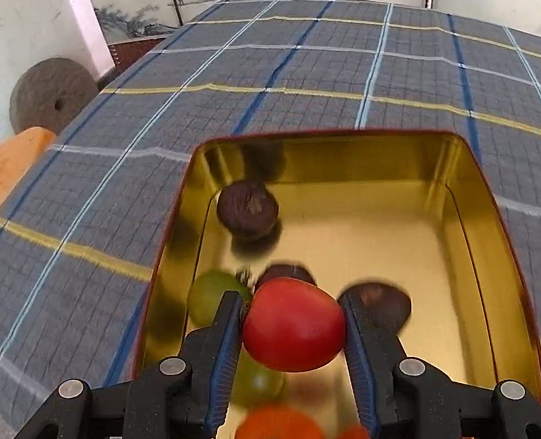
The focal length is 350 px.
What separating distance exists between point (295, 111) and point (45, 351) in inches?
11.36

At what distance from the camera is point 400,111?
29.0cm

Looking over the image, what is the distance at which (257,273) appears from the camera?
0.210 meters

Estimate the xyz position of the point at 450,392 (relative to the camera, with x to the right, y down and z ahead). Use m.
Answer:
(0.039, 0.038, 0.061)

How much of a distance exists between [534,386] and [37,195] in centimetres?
41.3

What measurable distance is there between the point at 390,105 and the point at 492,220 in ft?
0.578

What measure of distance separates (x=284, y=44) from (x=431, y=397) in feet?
1.426

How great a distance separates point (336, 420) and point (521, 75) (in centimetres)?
42.9

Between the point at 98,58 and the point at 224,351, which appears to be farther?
the point at 98,58

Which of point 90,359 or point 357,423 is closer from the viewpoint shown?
point 357,423

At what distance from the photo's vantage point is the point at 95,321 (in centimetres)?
20.3

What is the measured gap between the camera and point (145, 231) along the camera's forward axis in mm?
244

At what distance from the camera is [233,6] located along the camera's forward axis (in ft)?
1.785

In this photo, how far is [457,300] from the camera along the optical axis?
6.99 inches

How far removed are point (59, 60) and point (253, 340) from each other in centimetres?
163.2

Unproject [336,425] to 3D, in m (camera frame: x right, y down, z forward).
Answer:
(0.032, 0.105, 0.149)

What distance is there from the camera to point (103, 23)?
1.314 meters

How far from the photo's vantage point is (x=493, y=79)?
1.027 ft

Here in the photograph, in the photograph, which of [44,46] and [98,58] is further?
[98,58]

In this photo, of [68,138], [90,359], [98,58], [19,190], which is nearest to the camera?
[90,359]

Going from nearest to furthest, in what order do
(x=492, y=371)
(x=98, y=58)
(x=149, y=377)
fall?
(x=149, y=377) < (x=492, y=371) < (x=98, y=58)

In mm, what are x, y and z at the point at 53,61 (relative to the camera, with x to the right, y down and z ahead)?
(-972, -687, 1182)

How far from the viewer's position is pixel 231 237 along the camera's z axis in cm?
22.9
